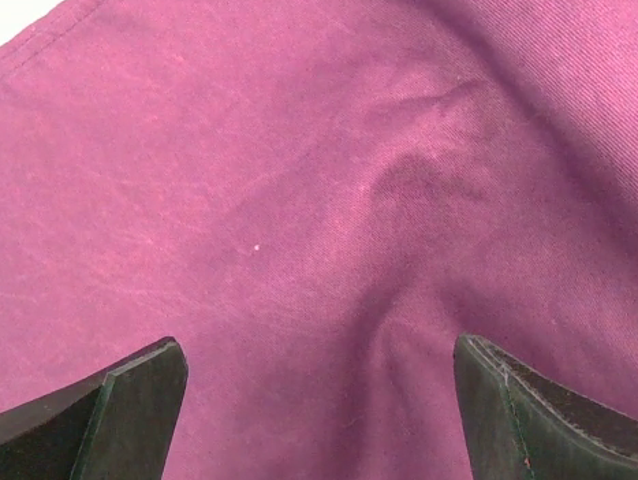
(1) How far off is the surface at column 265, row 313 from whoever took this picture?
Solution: Around 8.1 inches.
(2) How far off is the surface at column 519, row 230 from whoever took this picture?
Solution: Around 7.3 inches.
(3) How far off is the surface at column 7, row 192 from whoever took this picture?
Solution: Around 9.1 inches.
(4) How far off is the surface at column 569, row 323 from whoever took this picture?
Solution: Around 6.8 inches.
